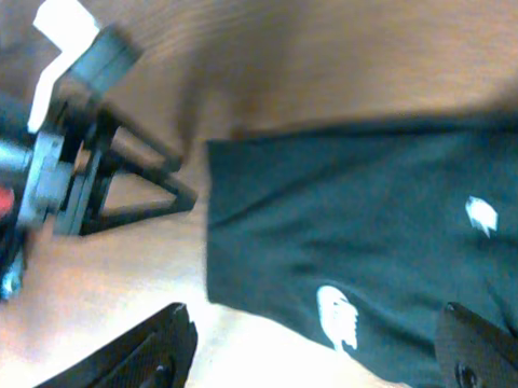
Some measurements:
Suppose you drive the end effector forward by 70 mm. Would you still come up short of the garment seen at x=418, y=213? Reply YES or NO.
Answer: YES.
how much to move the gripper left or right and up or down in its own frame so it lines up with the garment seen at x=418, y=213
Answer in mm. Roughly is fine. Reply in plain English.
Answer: Aligning the claw with the garment seen at x=418, y=213 in the gripper frame takes 65 mm to the right and 32 mm down.
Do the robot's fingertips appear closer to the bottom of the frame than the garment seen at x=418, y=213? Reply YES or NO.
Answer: YES.
